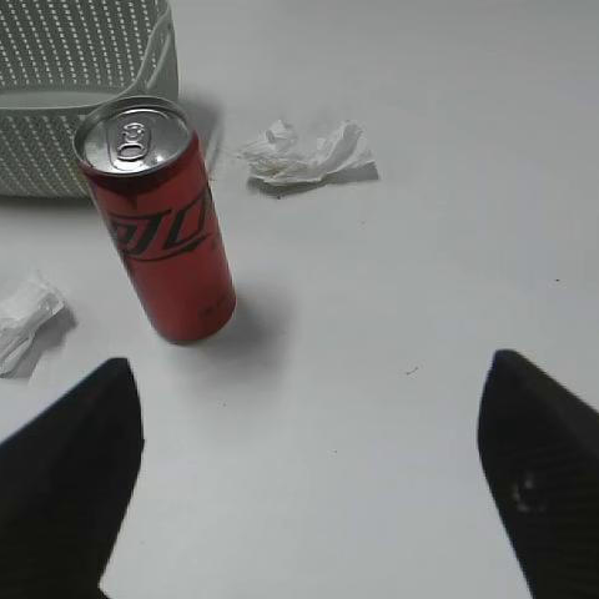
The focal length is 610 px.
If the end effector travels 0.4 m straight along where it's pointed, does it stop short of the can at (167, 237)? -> No
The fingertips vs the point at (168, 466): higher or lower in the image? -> Higher
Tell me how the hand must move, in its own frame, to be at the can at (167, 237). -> Left by 0.070 m, then down by 0.036 m, then forward by 0.190 m
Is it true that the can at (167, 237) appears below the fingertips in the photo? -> No
